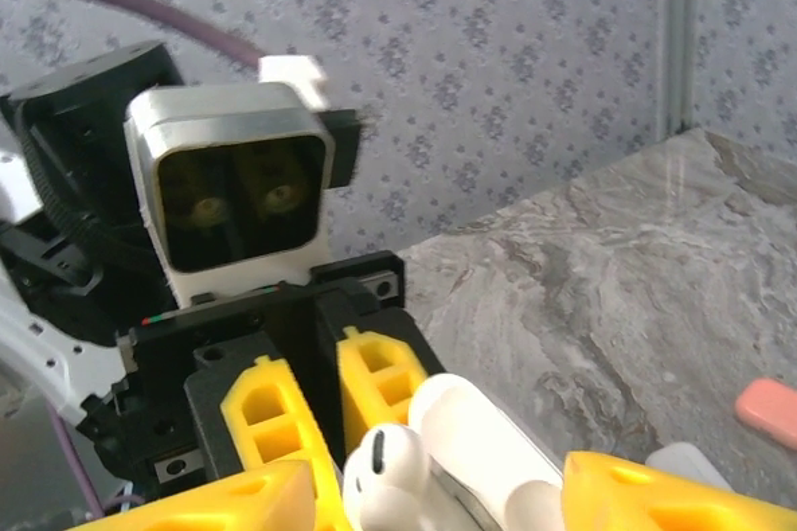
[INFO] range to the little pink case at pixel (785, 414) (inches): 15.1
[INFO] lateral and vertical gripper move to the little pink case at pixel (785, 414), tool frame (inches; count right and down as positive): 10.3, 7.1
